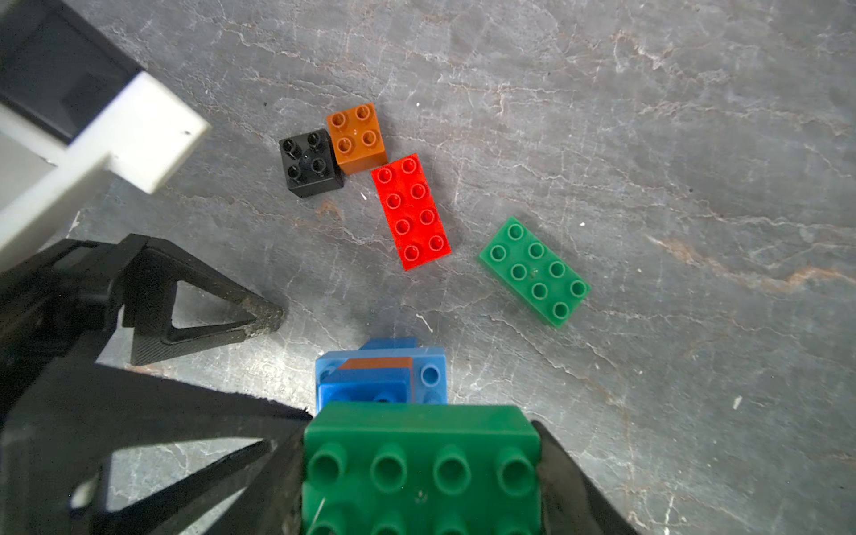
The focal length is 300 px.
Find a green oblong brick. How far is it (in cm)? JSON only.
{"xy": [535, 271], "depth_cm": 18.2}
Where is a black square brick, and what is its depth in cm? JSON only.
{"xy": [309, 161], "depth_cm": 19.4}
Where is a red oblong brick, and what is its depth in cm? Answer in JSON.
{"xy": [411, 210], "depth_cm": 18.8}
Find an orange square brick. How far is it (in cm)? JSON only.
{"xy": [355, 136], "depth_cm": 19.2}
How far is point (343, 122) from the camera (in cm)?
18.8
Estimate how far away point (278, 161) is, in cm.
21.2
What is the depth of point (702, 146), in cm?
20.4
